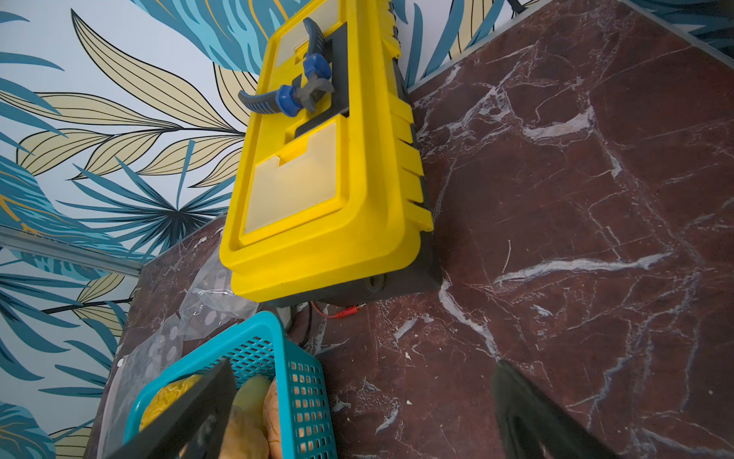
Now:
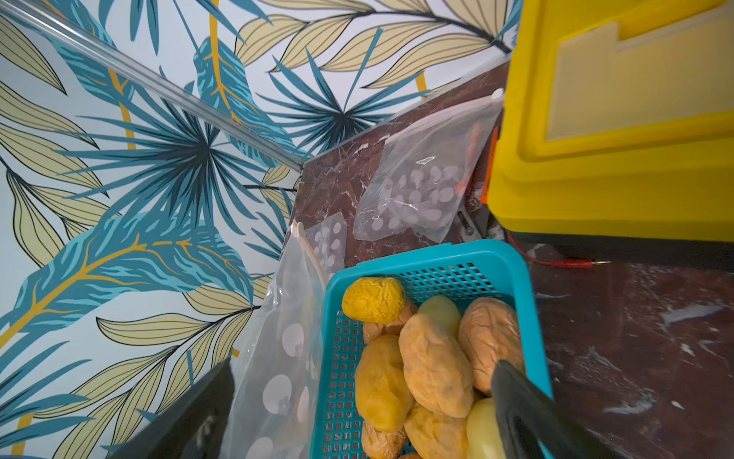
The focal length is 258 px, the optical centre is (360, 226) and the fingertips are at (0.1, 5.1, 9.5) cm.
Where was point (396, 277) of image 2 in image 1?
[201, 372]
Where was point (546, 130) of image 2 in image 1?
[244, 226]
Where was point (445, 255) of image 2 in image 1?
[232, 336]
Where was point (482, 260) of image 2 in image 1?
[260, 331]
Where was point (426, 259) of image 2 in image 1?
[219, 345]
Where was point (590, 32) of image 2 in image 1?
[267, 160]
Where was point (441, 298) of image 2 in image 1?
[254, 378]
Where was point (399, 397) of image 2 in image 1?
out of view
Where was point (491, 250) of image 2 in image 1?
[261, 321]
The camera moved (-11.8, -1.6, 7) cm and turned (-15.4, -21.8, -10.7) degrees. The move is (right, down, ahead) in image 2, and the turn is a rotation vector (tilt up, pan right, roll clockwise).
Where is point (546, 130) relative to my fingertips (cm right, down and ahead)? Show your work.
In image 1: (244, 226)
Lens distortion: small
Corrected for the turn = (244, 226) rotated by (15.4, 21.8, 10.7) degrees = (355, 146)
Disparity in x = 355 − 546 = -191 px
Pixels from centre = 355 − 360 = -5 px
Depth = (focal length × move right − pixels from centre × move ahead) ÷ disparity = (258 × (-11.8) − (-5) × 7) ÷ (-191) = (-3044.4 − (-35)) ÷ (-191) = -3009.4 ÷ (-191) = 15.8 cm
Right of the camera ≈ 11.5 cm
Down from the camera ≈ -5.4 cm
From the fingertips = (right, down, depth) − fingertips = (11.5, -5.4, 15.8) − (0.1, 5.1, 9.5) = (11.4, -10.5, 6.3) cm
Would closing now pinch that exact spot? no
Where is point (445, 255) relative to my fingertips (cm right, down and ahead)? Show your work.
In image 1: (232, 336)
Lens distortion: small
Corrected for the turn = (232, 336) rotated by (15.4, 21.8, 10.7) degrees = (334, 241)
Disparity in x = 334 − 445 = -111 px
Pixels from centre = 334 − 360 = -26 px
Depth = (focal length × move right − pixels from centre × move ahead) ÷ disparity = (258 × (-11.8) − (-26) × 7) ÷ (-111) = (-3044.4 − (-182)) ÷ (-111) = -2862.4 ÷ (-111) = 25.8 cm
Right of the camera ≈ 8.5 cm
Down from the camera ≈ 2.7 cm
From the fingertips = (right, down, depth) − fingertips = (8.5, 2.7, 25.8) − (0.1, 5.1, 9.5) = (8.4, -2.4, 16.3) cm
Would closing now pinch that exact spot? no
